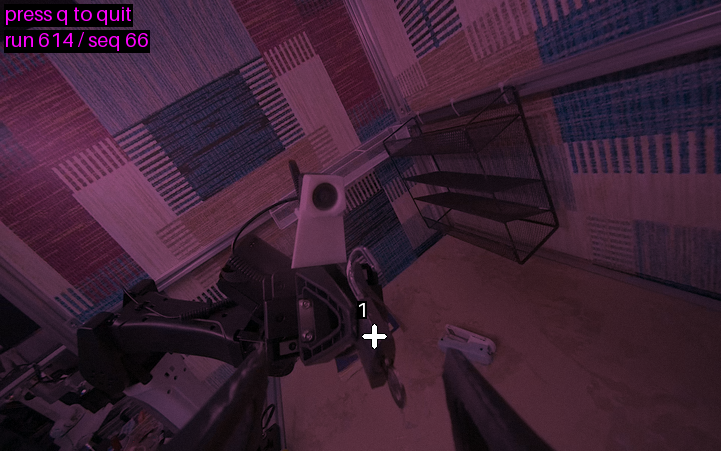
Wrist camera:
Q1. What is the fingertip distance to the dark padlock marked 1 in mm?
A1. About 30 millimetres.

